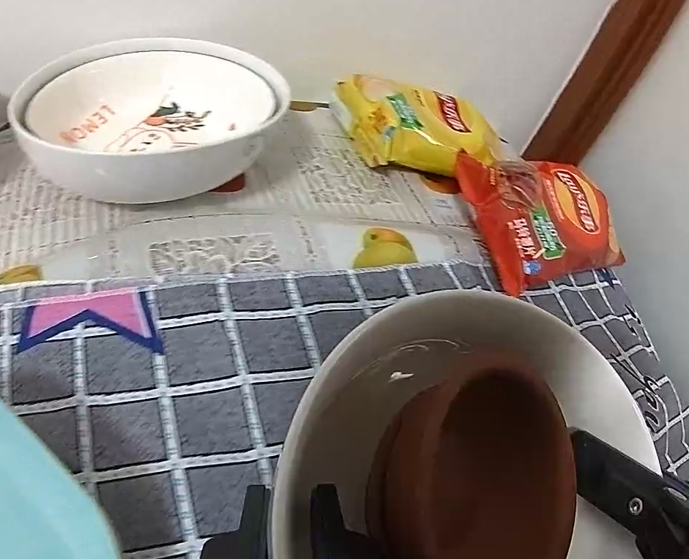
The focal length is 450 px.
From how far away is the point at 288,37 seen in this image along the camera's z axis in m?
0.394

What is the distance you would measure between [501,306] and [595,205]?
338mm

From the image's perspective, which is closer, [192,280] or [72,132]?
[192,280]

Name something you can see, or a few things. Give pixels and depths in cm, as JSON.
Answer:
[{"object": "newspaper", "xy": [180, 241], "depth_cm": 26.4}, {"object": "brown dish", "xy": [479, 497], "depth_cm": 11.6}, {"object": "word LEMON", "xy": [102, 116], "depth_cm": 31.7}, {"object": "white bowl", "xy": [358, 413], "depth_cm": 11.0}]

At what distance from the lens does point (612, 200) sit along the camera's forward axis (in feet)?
1.818

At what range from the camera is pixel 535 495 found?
0.113 metres

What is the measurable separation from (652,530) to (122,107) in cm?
42.0

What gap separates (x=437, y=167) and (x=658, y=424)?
0.294 meters

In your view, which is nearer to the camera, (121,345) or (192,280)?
(121,345)

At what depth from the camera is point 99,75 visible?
1.012ft

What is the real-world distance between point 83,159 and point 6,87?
0.210m

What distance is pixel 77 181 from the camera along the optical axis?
9.03 inches

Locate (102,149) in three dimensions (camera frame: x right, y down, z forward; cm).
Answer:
(-17.4, -10.7, 29.5)

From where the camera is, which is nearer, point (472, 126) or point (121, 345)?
point (121, 345)

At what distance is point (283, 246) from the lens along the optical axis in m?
0.287

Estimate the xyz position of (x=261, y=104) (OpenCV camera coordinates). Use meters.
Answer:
(-0.057, -0.135, 0.319)

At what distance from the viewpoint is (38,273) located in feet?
0.706

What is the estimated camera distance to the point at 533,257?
32.6cm
